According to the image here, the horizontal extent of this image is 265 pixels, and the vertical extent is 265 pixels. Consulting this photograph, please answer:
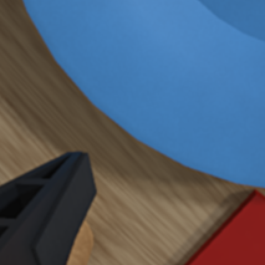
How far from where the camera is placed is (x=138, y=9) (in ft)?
0.560

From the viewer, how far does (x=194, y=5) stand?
173 millimetres

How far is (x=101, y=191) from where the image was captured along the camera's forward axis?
20.8 cm

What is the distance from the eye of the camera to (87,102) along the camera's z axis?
19.5 centimetres

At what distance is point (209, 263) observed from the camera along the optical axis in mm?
208

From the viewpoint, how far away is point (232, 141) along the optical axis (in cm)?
17.4

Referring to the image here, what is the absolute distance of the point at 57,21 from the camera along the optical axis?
0.164 metres

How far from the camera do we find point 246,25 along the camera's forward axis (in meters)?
0.174
